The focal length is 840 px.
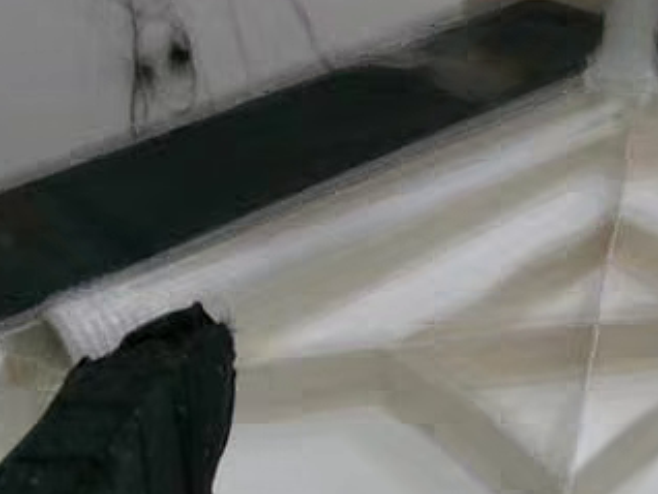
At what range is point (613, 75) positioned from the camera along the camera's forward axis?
0.580m

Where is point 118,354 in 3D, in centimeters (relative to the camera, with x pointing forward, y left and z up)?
(9.0, 2.1, -1.1)

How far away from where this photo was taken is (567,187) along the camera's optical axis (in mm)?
474

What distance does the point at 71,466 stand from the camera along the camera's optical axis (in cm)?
7.2

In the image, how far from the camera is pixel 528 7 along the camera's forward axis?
2.689ft

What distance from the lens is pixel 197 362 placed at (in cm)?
9.5

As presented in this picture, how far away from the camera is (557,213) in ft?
1.488

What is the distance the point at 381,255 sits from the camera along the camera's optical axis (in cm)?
43.1

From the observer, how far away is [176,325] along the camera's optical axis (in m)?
0.099

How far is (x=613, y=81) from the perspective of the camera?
1.901 ft
